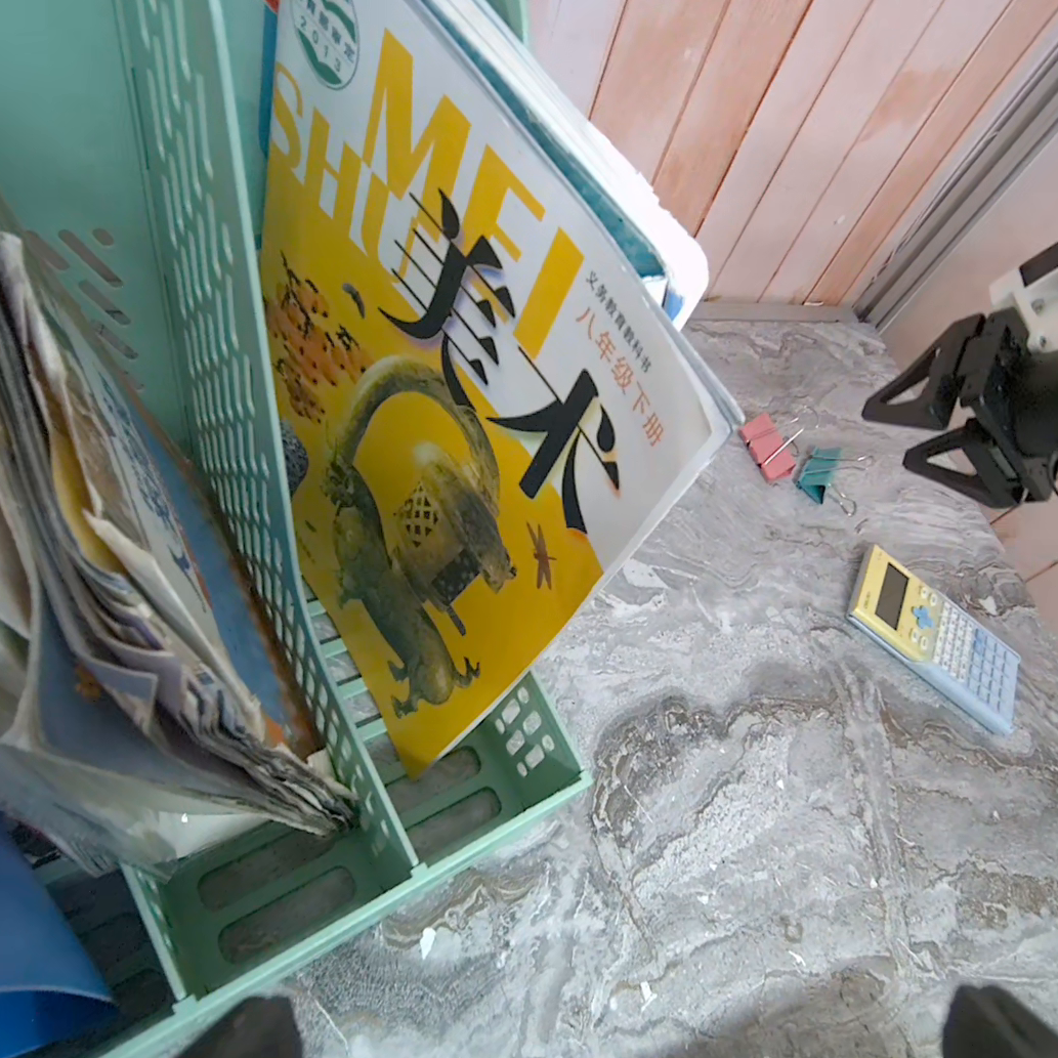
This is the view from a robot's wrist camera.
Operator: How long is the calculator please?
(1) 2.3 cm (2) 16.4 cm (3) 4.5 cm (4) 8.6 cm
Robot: 2
